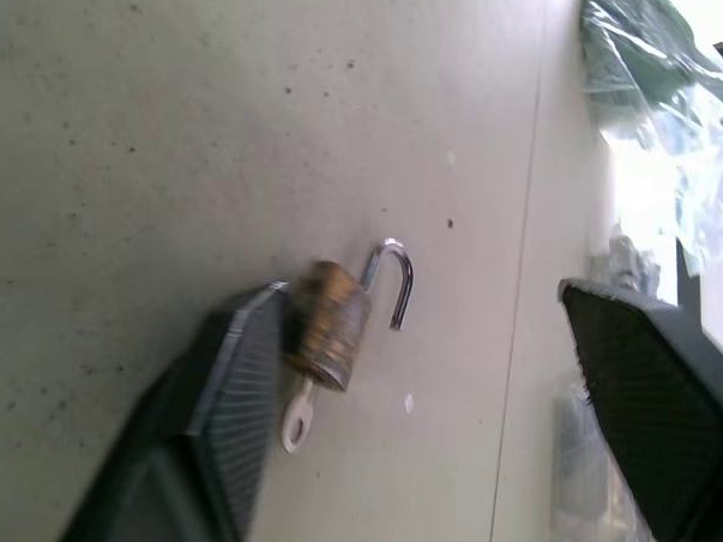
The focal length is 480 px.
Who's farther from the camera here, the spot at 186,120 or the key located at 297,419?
the key located at 297,419
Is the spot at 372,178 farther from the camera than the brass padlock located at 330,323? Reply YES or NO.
YES
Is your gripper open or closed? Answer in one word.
Open
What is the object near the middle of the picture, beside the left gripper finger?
An open brass padlock with a key
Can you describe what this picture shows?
An unlocked, worn brass padlock with a key in it lies on a pale, speckled surface between two dark gripper fingers, with clear plastic packaging off to the right.
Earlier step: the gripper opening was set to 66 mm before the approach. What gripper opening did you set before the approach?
I set the gripper opening to 66 mm.
